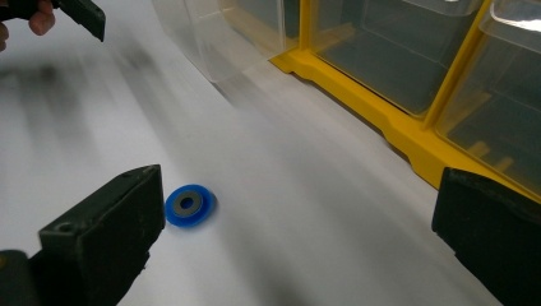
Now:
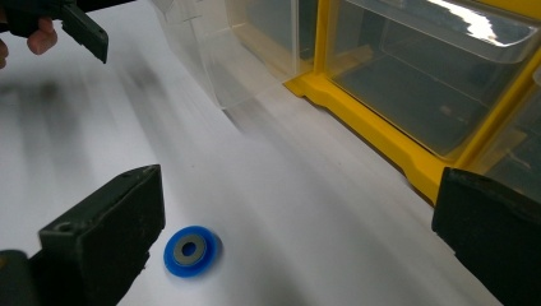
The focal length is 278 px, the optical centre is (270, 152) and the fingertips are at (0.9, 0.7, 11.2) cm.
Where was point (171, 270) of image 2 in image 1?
[171, 221]
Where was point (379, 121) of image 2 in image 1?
[360, 88]
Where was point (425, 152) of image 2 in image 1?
[400, 112]
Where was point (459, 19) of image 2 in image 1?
out of view
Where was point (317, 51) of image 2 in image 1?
[301, 29]
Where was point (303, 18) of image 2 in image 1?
[287, 1]
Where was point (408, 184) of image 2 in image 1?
[387, 143]
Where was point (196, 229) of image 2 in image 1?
[193, 187]
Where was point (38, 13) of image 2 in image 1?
out of view
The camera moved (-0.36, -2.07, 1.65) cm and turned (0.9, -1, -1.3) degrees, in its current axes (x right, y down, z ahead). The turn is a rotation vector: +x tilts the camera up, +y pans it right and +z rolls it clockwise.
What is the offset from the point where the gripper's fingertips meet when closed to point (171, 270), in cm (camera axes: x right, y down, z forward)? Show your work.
In image 1: (171, 221)
Lens distortion: small
Corrected for the turn = (171, 221) rotated by (-0.9, 1, 1.3) degrees = (174, 223)
Parallax in y = 223 - 270 = -47 px
Pixels from centre = 223 - 152 = 71 px
Depth = (focal length * move down - pixels from centre * move ahead) / parallax = (278 * (-2.07) - 71 * 1.65) / (-47) = (-575.46 - 117.15) / (-47) = -692.61 / (-47) = 14.7 cm
Right of the camera = (x - centre x) * depth / focal length = (171 - 270) * 14.7 / 278 = -5.2 cm
Down from the camera = (y - centre y) * depth / focal length = (270 - 152) * 14.7 / 278 = 6.2 cm
From the fingertips = (right, down, depth) - fingertips = (-5.2, 6.2, 14.7) - (0.9, 0.7, 11.2) = (-6.1, 5.5, 3.5) cm
Would closing now pinch that exact spot? no
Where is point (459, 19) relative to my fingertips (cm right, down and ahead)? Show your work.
In image 1: out of view, so can't triangulate
Estimated depth ~ 11.2 cm
Right of the camera = (x - centre x) * depth / focal length = (459 - 270) * 11.2 / 278 = 7.6 cm
Down from the camera = (y - centre y) * depth / focal length = (19 - 152) * 11.2 / 278 = -5.4 cm
From the fingertips = (right, down, depth) - fingertips = (7.6, -5.4, 11.2) - (0.9, 0.7, 11.2) = (6.7, -6.1, 0.0) cm
Would closing now pinch that exact spot? no
